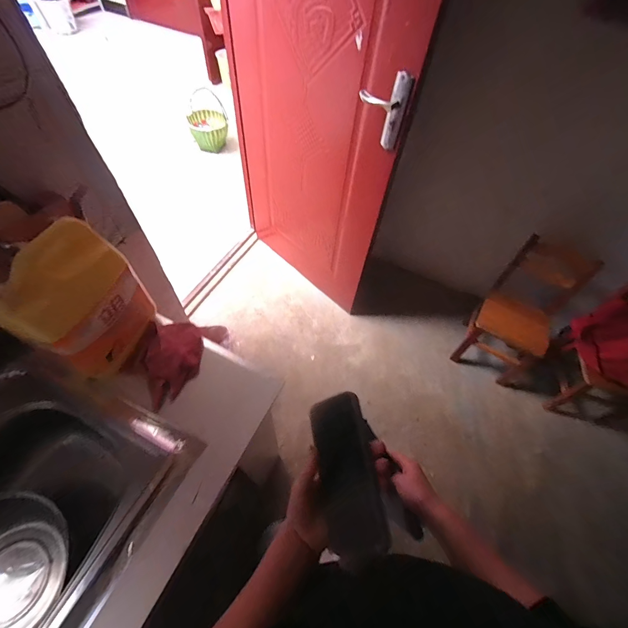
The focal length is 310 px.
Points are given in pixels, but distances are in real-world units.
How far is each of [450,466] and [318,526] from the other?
110.8cm

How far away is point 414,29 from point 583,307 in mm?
1261

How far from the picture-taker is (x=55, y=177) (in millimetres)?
638

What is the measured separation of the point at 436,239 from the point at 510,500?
115.8cm

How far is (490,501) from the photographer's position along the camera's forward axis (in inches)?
45.38

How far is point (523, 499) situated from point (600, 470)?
0.30 metres

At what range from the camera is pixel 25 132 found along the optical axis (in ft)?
1.84

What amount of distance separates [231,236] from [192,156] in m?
0.62

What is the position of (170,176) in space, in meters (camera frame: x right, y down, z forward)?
(-1.027, -0.980, 2.208)

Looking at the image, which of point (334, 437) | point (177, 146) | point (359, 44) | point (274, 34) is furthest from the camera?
point (177, 146)

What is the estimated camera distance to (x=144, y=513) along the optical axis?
50.4 centimetres

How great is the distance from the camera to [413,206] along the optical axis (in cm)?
155.2

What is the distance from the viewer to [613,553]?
3.147 ft

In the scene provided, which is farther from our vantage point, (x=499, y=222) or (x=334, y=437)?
(x=499, y=222)

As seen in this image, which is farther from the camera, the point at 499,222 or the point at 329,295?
the point at 329,295

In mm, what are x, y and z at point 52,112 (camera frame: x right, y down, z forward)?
(-485, -374, 574)

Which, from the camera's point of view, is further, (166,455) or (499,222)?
(499,222)

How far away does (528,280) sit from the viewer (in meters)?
1.36

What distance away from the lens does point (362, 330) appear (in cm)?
158.1

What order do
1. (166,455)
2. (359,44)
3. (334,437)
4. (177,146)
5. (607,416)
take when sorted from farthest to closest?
(177,146), (607,416), (359,44), (166,455), (334,437)

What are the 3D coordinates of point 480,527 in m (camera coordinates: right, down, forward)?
(0.611, 0.783, 1.134)

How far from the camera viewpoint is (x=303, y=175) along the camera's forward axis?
1.28 meters

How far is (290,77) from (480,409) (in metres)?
1.45
